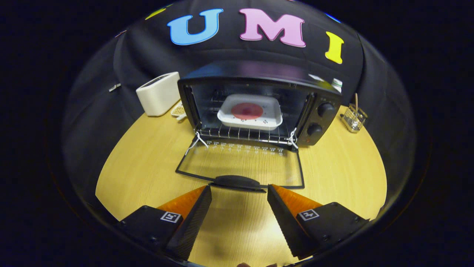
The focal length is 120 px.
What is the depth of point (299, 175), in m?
0.257
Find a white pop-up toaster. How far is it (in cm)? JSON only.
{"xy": [158, 93], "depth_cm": 34.1}
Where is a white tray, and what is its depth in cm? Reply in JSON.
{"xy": [226, 115], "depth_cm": 26.5}
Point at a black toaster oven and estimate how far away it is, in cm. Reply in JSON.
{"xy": [259, 107], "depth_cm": 28.6}
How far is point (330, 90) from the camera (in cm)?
16.6
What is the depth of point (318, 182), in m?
0.237
